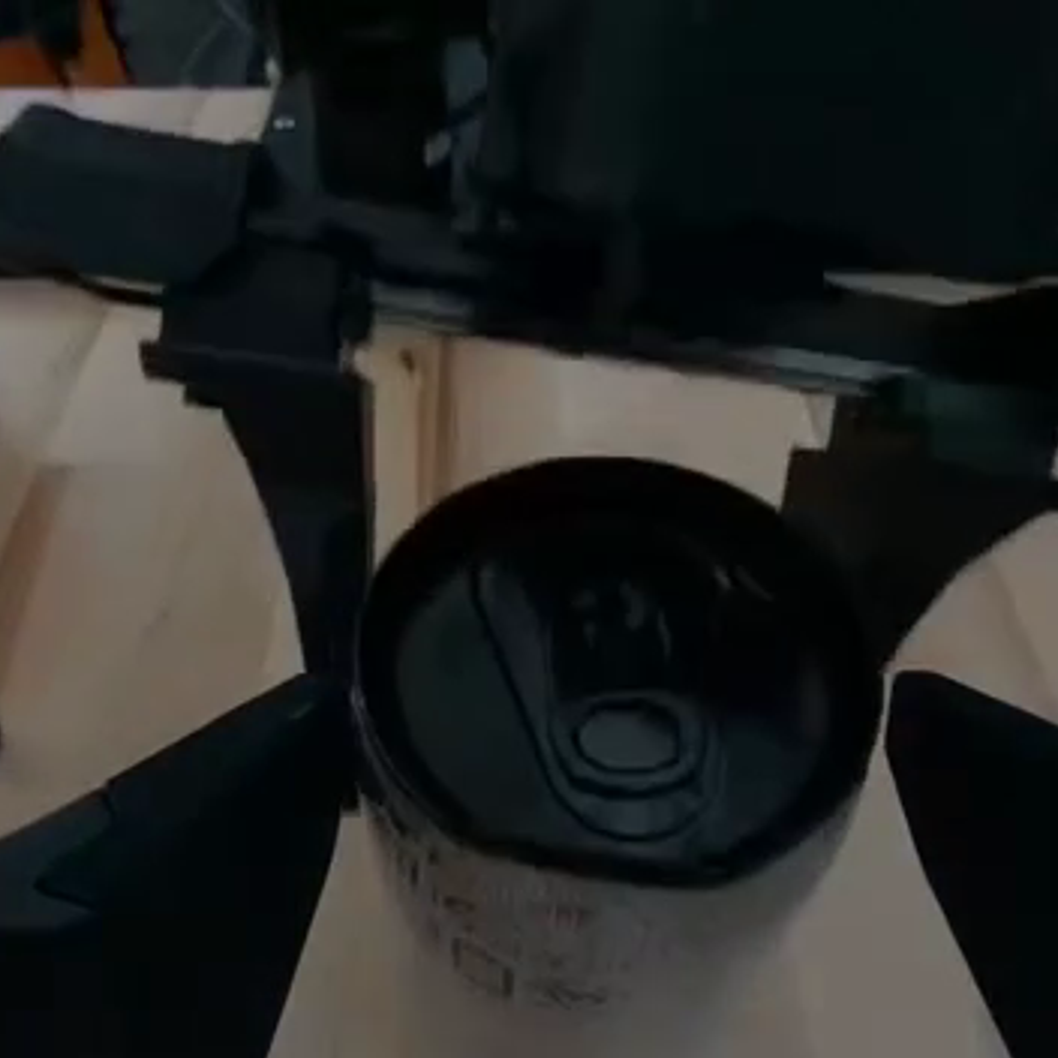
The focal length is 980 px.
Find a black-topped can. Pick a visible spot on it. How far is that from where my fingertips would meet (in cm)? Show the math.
Where the fingertips would meet: at (631, 720), depth: about 11.0 cm
Black-topped can: at (617, 680), depth: about 9.8 cm
Forward = object depth - fingertip depth = 9.8 - 11.0 = -1.2 cm
Right of the fingertips: about -0.2 cm
Down from the fingertips: about -0.6 cm
Total distance = sqrt(forward^2 + right^2 + down^2) = sqrt((-1.2)^2 + (-0.2)^2 + (-0.6)^2) = 1.4 cm
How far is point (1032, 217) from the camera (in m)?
0.09
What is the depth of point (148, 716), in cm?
27.1
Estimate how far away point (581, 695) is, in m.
0.10
